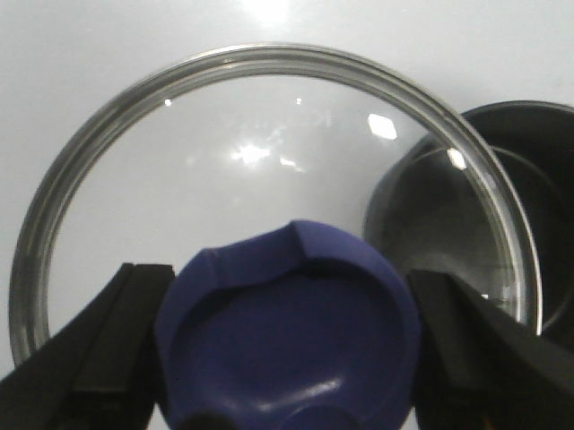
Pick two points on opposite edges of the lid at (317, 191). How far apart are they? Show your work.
True span: about 16.8 cm
Edge pixels: (28, 210), (506, 179)
Span in pixels = sqrt((506 - 28)^2 + (210 - 179)^2) = 479 px
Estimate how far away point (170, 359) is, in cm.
8.1
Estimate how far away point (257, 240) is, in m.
0.09
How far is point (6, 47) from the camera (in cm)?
34.0
